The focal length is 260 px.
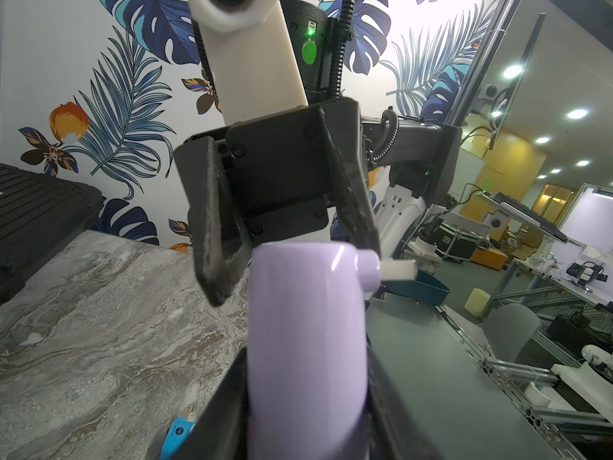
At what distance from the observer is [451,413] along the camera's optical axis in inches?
19.75

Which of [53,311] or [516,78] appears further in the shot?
[516,78]

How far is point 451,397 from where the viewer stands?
1.772 ft

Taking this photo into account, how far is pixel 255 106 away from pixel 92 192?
2.061ft

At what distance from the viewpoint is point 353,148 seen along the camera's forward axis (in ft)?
0.35

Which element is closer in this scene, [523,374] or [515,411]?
[515,411]

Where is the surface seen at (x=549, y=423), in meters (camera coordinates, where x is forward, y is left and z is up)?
(0.548, -0.506, -0.377)

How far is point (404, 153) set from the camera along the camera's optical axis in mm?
348

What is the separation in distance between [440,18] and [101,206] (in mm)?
885

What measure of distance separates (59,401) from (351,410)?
0.40 meters

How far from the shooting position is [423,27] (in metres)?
0.58

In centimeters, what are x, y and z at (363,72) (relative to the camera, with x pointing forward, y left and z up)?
(59.6, -13.5, 35.2)

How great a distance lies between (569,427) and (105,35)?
1.25m

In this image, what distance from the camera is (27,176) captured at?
0.53 metres

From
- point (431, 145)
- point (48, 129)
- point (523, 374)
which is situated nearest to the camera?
point (431, 145)

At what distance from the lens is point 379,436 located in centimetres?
6.9

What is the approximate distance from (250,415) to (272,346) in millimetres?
20

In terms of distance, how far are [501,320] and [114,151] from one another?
57.92 inches

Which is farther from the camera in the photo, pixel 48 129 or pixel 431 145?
pixel 48 129

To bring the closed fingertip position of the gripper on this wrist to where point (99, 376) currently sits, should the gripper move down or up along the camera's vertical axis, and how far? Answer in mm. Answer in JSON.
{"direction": "down", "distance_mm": 130}

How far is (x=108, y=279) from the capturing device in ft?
1.59

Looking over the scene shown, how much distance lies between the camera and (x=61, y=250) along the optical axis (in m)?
0.50

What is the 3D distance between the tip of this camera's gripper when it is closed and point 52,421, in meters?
0.36

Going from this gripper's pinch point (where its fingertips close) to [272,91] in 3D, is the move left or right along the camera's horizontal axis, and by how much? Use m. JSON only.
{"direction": "left", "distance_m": 0.019}

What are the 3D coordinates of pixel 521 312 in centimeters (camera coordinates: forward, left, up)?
(103.3, -86.0, -30.8)

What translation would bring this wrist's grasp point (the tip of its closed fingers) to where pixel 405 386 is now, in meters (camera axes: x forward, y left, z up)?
(0.422, -0.195, -0.242)

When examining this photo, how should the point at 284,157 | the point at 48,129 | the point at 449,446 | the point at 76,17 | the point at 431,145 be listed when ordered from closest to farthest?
the point at 284,157, the point at 431,145, the point at 449,446, the point at 76,17, the point at 48,129
